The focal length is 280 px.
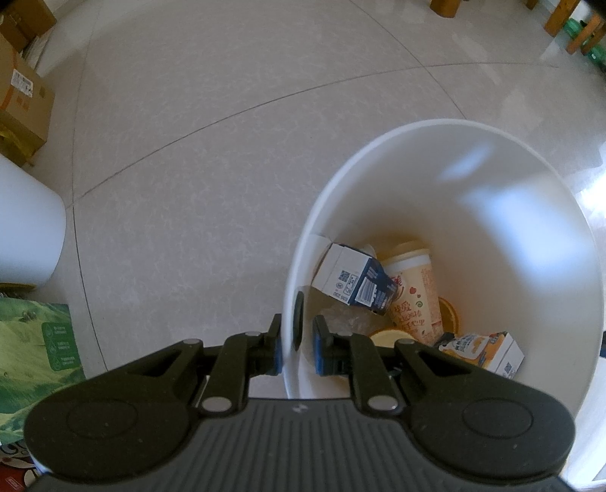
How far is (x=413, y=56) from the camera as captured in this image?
1.496 ft

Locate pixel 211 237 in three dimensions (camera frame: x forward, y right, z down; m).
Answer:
(0.372, -0.123, -0.018)

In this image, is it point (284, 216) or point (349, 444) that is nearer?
point (349, 444)

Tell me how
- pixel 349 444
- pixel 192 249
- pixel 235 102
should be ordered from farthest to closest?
pixel 235 102
pixel 192 249
pixel 349 444

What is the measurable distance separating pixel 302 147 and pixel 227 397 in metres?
0.390

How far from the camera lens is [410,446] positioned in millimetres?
43

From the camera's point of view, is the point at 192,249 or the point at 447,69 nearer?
the point at 192,249

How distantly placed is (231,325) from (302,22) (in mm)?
623

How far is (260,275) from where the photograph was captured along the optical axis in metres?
0.363

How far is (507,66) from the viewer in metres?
0.476

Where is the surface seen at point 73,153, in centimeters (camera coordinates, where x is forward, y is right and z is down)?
(40.1, -46.3, -19.8)

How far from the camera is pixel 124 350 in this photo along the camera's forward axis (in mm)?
336

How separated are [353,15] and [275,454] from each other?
2.467ft

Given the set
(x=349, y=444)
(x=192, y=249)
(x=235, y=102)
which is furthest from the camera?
(x=235, y=102)

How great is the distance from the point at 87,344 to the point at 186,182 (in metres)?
0.311

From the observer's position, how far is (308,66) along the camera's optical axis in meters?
0.437

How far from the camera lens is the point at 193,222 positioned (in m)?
0.375

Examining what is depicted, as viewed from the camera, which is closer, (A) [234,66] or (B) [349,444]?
(B) [349,444]

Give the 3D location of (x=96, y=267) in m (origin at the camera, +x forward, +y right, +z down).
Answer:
(0.360, -0.327, 0.026)

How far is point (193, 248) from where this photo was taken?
368mm

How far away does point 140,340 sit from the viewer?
1.116 feet

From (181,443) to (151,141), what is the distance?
482mm

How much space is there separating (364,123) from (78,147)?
550 mm
